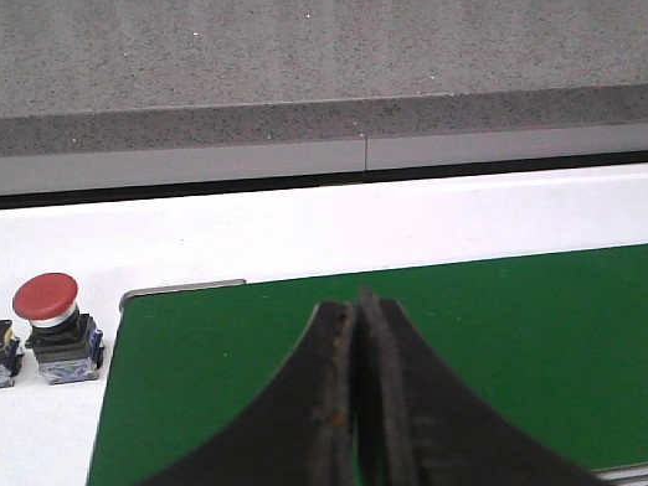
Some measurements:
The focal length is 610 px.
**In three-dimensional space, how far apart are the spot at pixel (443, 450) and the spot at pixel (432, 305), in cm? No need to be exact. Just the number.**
32

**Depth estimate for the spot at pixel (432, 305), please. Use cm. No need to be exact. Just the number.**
38

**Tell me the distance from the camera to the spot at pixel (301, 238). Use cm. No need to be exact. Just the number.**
54

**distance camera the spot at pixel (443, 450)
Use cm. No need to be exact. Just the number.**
7

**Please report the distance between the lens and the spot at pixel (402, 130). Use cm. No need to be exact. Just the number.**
55

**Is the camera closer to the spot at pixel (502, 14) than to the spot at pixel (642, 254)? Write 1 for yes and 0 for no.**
0

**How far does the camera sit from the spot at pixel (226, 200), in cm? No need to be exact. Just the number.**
58

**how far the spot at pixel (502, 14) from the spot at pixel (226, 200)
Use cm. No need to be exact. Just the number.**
36

